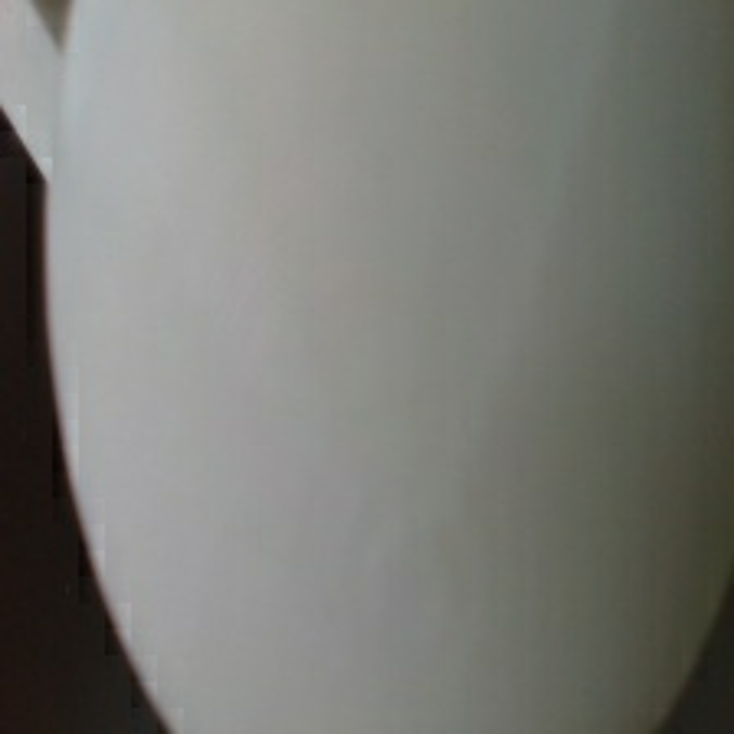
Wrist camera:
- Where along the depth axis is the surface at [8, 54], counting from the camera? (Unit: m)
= 0.144
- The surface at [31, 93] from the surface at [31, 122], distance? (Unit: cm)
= 0.5
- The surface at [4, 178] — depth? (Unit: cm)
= 18.4
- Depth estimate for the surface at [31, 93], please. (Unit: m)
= 0.146
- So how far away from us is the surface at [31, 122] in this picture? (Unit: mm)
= 148
